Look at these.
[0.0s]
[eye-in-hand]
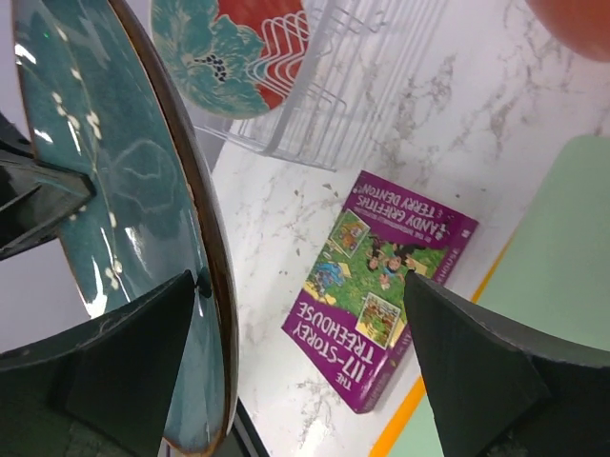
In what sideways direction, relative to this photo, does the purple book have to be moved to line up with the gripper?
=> left
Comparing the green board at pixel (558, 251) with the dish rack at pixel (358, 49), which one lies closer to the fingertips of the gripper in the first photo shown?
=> green board
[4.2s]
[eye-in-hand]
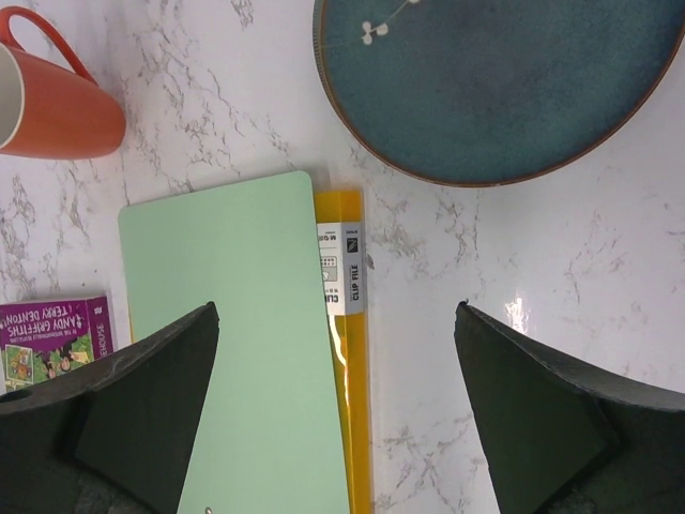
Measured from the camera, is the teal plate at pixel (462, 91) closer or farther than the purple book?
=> closer
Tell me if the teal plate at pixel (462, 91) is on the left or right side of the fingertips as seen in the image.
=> right
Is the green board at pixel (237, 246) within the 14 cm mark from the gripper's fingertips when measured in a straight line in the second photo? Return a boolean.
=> false
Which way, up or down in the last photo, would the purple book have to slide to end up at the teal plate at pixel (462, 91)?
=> up
